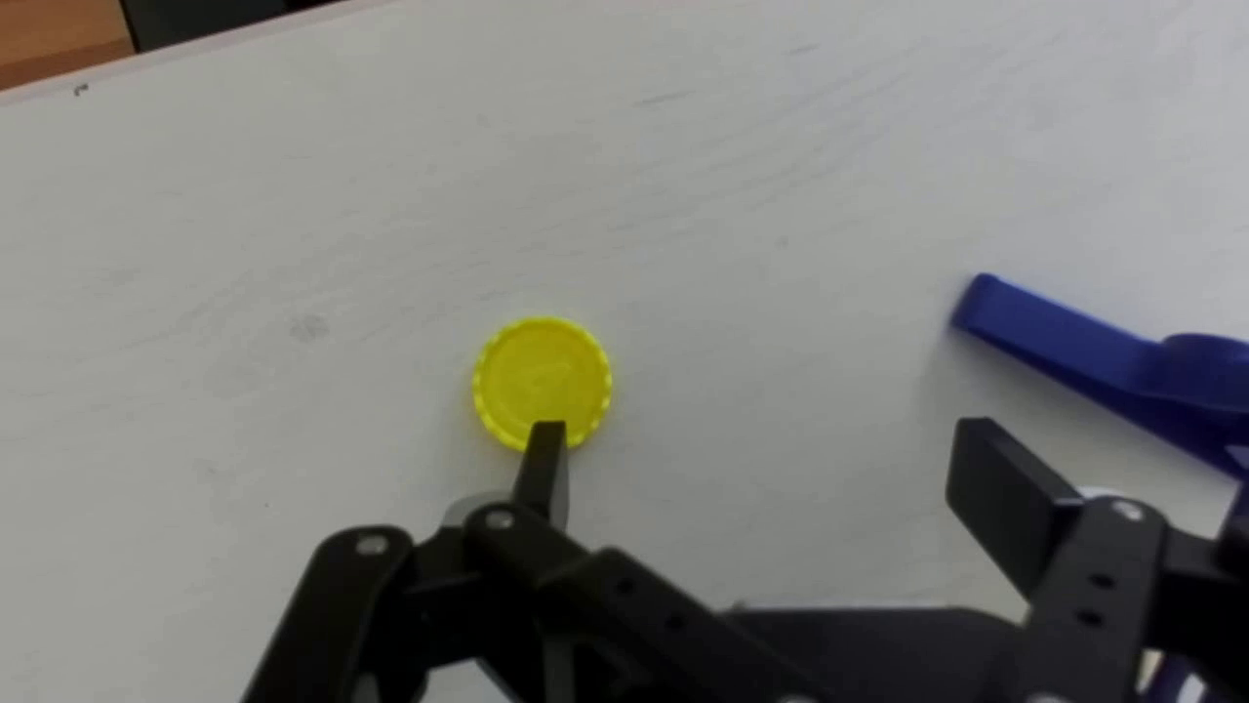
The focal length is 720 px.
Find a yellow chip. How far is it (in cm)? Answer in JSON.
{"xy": [543, 372], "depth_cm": 16.6}
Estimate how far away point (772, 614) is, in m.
0.093
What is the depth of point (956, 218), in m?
0.179
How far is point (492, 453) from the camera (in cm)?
16.8
